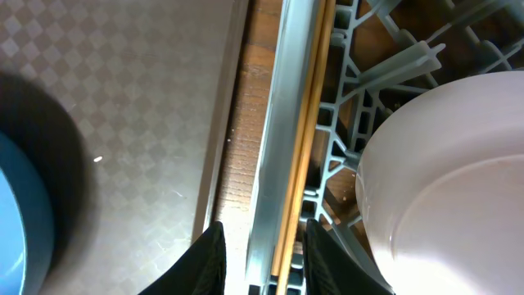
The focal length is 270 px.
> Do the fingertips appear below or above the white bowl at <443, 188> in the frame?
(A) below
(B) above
A
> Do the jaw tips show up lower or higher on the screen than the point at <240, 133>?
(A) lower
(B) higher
A
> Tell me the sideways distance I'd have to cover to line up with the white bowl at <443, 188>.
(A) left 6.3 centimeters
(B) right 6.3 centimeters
B
